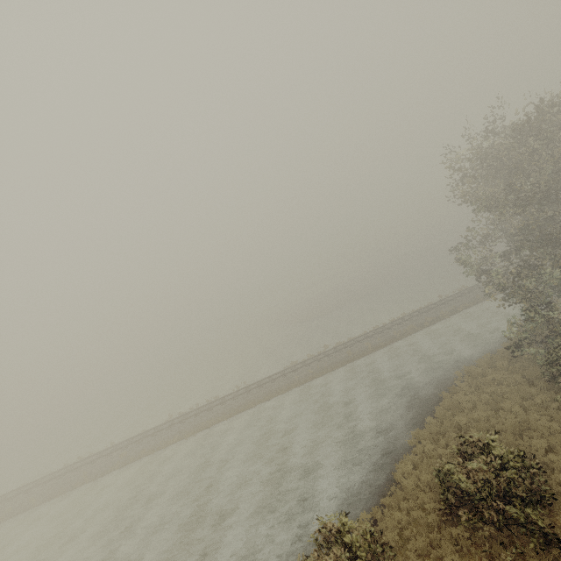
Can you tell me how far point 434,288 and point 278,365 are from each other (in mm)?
33001

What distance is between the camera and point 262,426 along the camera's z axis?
77.7 ft

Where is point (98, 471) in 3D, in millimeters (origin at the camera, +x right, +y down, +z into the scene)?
(-16353, 17141, 25219)

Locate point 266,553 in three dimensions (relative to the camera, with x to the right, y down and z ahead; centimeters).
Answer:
(-63, 1180, 1212)

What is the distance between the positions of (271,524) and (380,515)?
546cm

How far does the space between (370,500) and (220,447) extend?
14.0 metres

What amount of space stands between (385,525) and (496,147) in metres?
19.8

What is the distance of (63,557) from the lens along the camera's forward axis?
16.8 meters

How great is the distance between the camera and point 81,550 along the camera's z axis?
1680 cm

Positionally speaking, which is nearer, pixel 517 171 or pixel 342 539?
pixel 342 539

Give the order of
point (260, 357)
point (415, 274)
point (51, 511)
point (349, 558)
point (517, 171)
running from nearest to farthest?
point (349, 558)
point (517, 171)
point (51, 511)
point (260, 357)
point (415, 274)

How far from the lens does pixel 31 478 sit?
32.3 m

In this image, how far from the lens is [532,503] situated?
8641 millimetres

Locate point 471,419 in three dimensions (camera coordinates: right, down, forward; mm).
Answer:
(10004, 7290, 14719)

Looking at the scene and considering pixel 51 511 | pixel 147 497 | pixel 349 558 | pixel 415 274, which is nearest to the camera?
pixel 349 558

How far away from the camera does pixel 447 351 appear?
2447 centimetres

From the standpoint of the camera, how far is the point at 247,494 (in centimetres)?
1619

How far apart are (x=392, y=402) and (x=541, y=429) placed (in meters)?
8.33

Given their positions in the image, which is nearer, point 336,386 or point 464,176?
point 464,176

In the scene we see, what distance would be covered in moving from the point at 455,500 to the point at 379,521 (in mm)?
3030

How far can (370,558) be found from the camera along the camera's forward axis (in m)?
9.27

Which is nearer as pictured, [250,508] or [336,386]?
[250,508]
